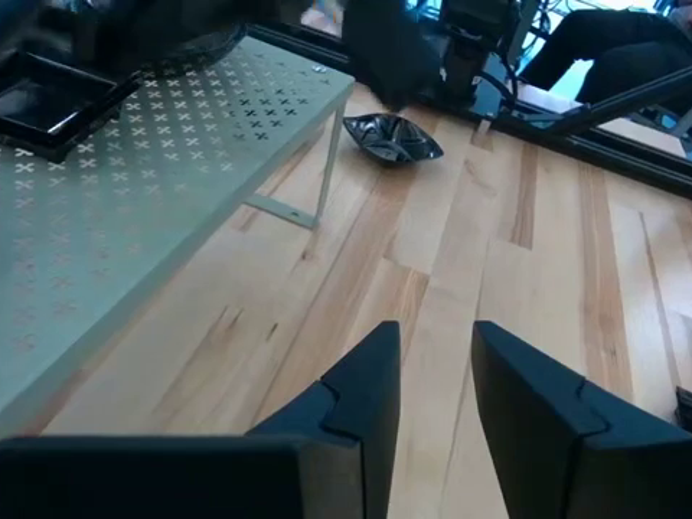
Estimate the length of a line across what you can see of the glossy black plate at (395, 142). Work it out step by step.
Actual span ≈ 8.4 cm
Edge pixels: (353, 139), (433, 139)
Span in pixels = 433 - 353 = 80 px
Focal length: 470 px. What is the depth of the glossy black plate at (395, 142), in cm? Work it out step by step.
Distance = focal length × actual span / span in pixels = 470 × 8.4 / 80 = 49.4 cm
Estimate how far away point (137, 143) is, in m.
0.217
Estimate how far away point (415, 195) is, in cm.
46.9
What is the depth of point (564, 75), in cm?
220.6
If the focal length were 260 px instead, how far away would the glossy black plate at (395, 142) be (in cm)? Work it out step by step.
Distance = focal length × actual span / span in pixels = 260 × 8.4 / 80 = 27.3 cm
